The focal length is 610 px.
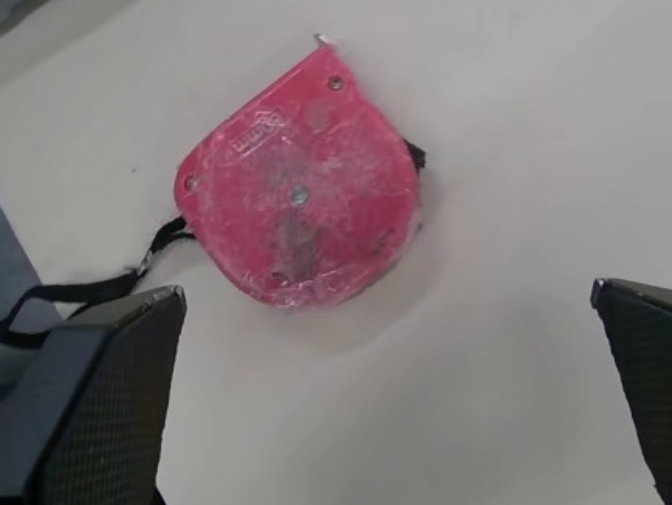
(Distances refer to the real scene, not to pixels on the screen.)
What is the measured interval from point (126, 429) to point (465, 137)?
12.6 cm

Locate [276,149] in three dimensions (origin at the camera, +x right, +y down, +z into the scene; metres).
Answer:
(-0.016, -0.027, 0.160)

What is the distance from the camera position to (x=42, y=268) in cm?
18.1

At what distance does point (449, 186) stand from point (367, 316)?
0.139 feet

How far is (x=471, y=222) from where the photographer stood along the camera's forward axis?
0.543 feet

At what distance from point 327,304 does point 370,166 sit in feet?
0.120

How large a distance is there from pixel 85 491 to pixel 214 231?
3.94 inches

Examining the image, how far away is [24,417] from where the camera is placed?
61mm

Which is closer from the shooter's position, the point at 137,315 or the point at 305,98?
the point at 137,315

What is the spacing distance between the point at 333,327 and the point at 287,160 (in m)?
0.047

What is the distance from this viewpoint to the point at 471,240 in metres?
0.165

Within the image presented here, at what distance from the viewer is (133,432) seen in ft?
0.252

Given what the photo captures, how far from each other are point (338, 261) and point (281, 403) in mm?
43

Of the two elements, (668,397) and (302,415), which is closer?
(668,397)

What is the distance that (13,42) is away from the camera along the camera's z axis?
0.621 ft

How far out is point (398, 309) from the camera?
16.5 cm

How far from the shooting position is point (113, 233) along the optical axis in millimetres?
179

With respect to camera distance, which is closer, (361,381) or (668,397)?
(668,397)

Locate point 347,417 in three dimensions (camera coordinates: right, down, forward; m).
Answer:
(0.003, 0.043, 0.161)

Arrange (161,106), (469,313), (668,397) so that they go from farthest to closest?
(161,106) → (469,313) → (668,397)

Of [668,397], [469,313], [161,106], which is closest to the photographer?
[668,397]

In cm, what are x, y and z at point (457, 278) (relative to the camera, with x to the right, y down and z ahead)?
(3.2, 0.7, 16.3)

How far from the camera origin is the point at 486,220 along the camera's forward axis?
16.5 centimetres
